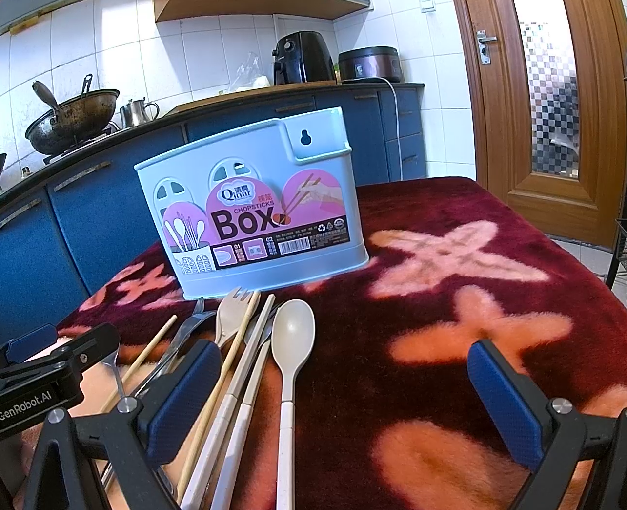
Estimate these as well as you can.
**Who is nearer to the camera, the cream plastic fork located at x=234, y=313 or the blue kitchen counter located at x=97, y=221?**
The cream plastic fork is nearer the lens.

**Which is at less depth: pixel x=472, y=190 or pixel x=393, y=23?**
It's pixel x=472, y=190.

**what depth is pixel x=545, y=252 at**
It's roughly 8.1 inches from the lens.

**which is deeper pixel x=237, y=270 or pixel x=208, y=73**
Pixel x=208, y=73 sits farther back.

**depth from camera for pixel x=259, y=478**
Estimated at 4.1 inches.

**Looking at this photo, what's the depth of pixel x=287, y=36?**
40.2 inches from the camera.

